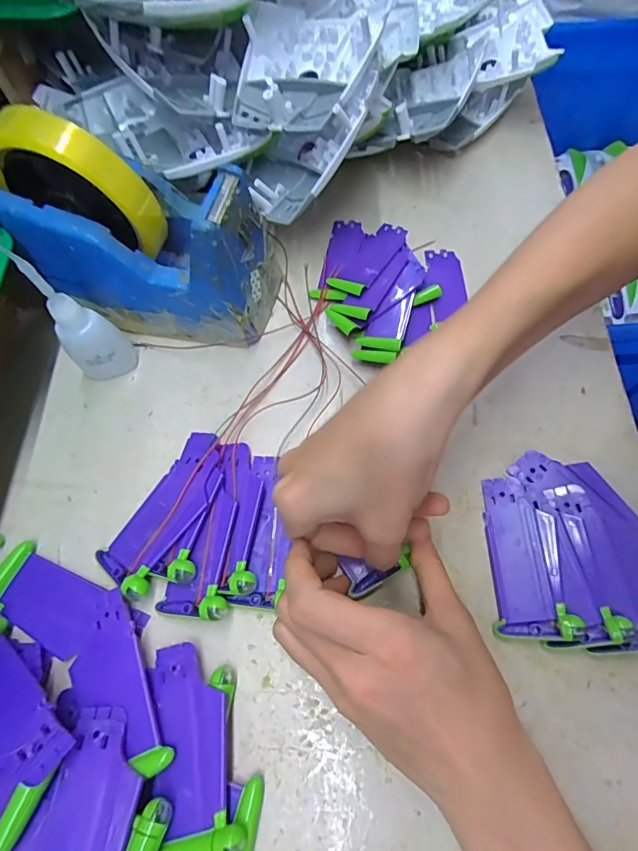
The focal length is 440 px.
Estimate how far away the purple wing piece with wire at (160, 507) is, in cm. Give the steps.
Edges: (220, 447), (114, 582)
True span ≈ 10.2 cm
Span in the image = √((220 - 114)² + (582 - 447)²) = 172 px
Distance from the camera = focal length · true span / span in the image = 440 · 10.2 / 172 = 26.1 cm
